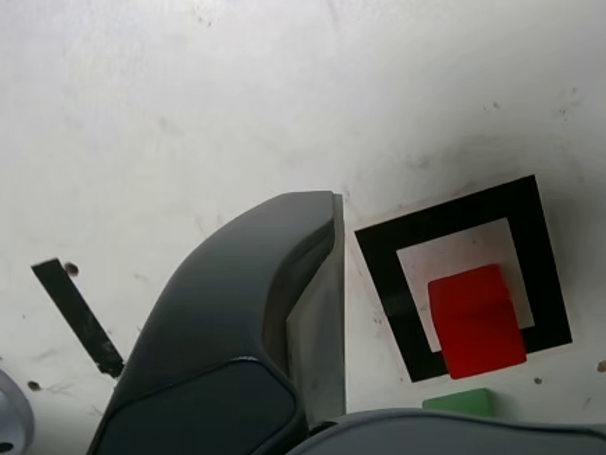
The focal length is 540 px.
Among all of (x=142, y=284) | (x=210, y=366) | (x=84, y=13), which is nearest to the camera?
(x=210, y=366)

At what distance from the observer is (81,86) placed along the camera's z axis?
28.6 cm

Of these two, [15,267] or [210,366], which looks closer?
[210,366]

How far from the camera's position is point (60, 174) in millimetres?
305

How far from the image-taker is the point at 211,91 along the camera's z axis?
0.908 ft

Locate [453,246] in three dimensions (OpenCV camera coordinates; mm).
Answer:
(80, 10, 286)

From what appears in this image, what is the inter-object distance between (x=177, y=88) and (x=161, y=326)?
8.49 inches

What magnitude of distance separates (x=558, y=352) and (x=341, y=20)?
0.215m

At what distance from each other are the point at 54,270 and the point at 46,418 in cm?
11.9

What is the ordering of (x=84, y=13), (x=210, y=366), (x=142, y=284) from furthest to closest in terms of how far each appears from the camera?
(x=142, y=284) > (x=84, y=13) > (x=210, y=366)

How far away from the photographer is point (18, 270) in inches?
13.04

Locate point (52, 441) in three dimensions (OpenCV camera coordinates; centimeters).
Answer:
(-17.9, 15.2, 38.1)

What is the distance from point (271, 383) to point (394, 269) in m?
0.231

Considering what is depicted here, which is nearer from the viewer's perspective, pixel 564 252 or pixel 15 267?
pixel 564 252

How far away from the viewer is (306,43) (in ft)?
0.859

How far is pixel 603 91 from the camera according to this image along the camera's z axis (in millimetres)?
249

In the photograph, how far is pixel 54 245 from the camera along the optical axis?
322 millimetres

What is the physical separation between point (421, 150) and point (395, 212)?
35 mm

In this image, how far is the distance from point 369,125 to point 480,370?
14.3 centimetres

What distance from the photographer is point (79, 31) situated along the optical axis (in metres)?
0.276

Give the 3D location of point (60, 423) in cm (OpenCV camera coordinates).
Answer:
(-16.8, 13.6, 37.3)

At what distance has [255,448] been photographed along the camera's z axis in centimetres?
6.4

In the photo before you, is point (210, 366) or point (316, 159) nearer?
point (210, 366)
